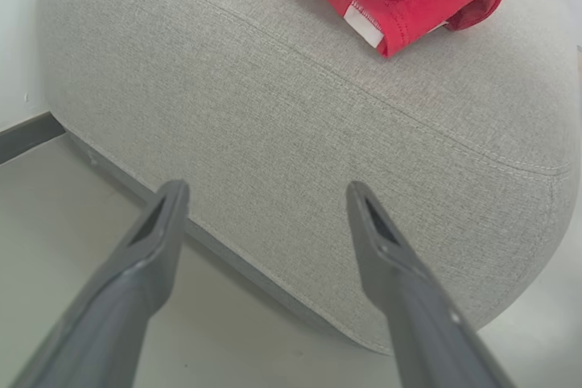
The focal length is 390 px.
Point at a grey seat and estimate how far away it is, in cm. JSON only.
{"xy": [244, 81], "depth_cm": 31.6}
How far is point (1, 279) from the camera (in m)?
0.44
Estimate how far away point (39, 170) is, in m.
0.55
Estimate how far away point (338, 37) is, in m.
0.31
